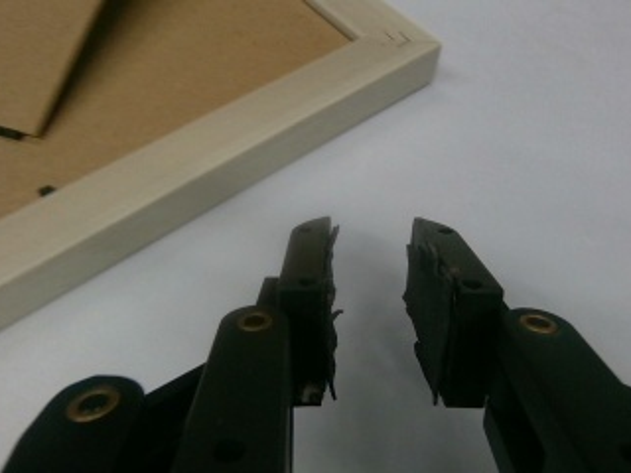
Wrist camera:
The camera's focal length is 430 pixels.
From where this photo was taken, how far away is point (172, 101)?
I'd estimate 6.9 inches.
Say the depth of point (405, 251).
Maybe 5.8 inches.
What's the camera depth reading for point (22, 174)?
Around 6.3 inches.
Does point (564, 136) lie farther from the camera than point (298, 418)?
yes
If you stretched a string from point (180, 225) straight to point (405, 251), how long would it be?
Best guess: 3.1 inches.
